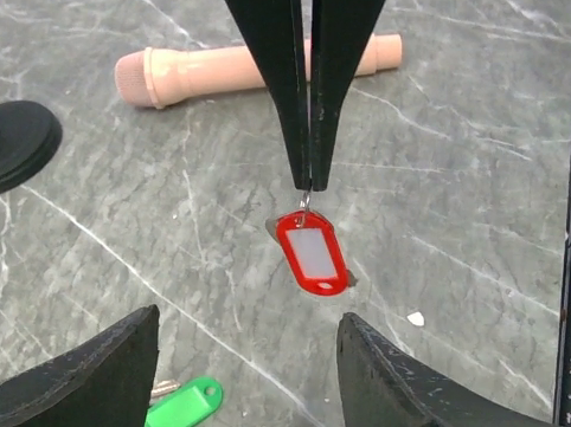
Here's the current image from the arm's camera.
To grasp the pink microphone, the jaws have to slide left.
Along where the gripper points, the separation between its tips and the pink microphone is 11.6 inches.
